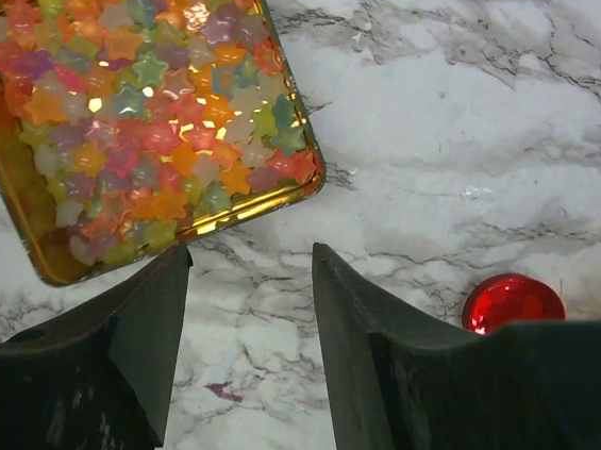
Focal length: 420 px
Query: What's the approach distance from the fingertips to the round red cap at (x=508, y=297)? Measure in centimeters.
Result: Estimated 4.7 centimeters.
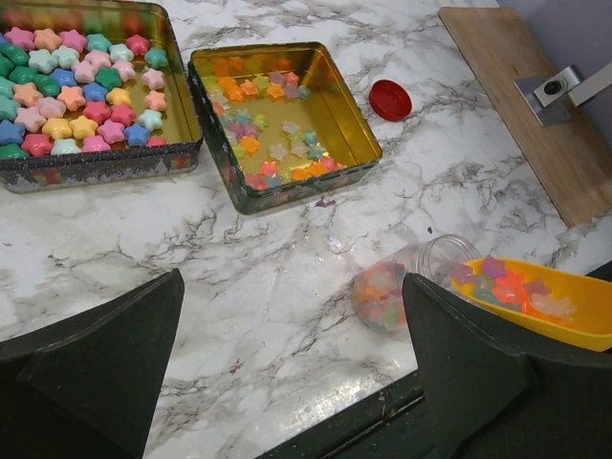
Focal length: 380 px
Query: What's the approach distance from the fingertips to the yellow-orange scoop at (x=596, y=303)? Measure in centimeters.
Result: Estimated 5.6 centimeters.
